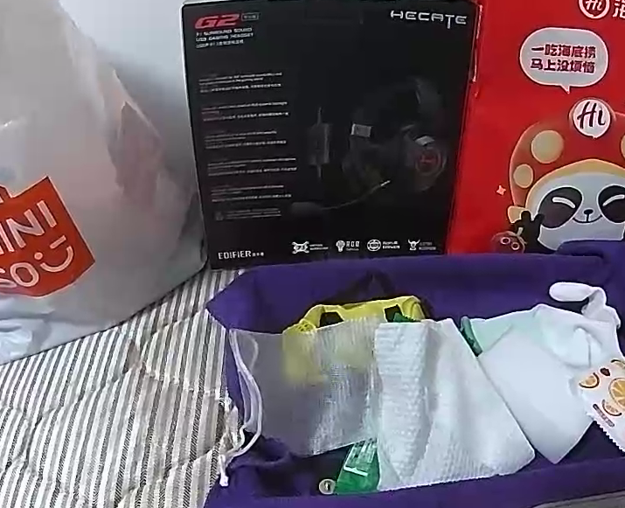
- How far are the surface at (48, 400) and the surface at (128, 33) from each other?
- Roughly 30.3 centimeters in a straight line.
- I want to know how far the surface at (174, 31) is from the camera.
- Close to 42.3 centimeters.
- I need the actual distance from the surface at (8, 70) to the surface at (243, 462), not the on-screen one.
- Looks like 26.5 centimeters.
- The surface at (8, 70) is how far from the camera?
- The surface at (8, 70) sits about 26.8 centimeters away.
